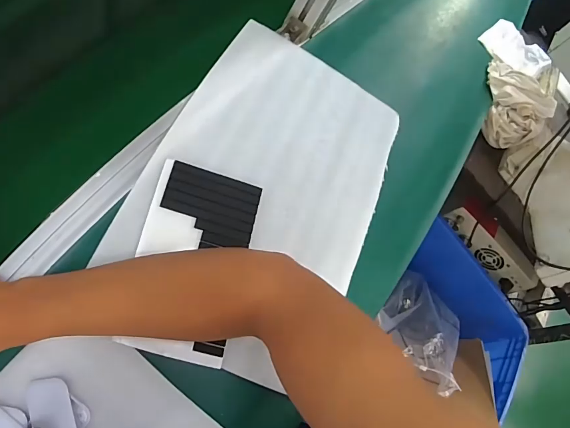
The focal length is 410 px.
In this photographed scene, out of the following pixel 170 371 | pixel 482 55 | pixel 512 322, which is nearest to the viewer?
pixel 170 371

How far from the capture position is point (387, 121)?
0.556 m

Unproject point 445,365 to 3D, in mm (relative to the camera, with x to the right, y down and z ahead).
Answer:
(287, 264, 648)

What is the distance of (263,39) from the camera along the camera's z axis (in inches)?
20.35

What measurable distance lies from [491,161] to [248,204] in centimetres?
52.2

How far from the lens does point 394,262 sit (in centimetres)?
48.7

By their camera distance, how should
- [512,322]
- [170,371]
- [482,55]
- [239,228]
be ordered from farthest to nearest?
[512,322] → [482,55] → [239,228] → [170,371]

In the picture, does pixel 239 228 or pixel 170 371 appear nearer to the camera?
pixel 170 371

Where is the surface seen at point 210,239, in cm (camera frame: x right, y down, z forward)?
(-7.7, 2.6, 41.9)

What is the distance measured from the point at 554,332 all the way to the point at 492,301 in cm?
21.3

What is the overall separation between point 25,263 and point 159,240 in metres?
0.145

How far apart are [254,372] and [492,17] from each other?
0.967 m

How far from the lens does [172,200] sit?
0.415 metres

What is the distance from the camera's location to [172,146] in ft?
1.410

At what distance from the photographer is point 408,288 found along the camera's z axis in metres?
0.832

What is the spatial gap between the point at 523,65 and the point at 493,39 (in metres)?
0.090

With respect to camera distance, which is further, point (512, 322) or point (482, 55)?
point (512, 322)

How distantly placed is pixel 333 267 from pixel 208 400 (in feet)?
0.652

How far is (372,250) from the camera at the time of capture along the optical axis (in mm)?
481

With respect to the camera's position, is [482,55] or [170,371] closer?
[170,371]

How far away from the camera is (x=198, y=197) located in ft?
1.394

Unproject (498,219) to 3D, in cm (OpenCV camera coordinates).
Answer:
(41.3, 1.0, 71.2)

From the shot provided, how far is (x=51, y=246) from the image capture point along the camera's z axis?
0.361m
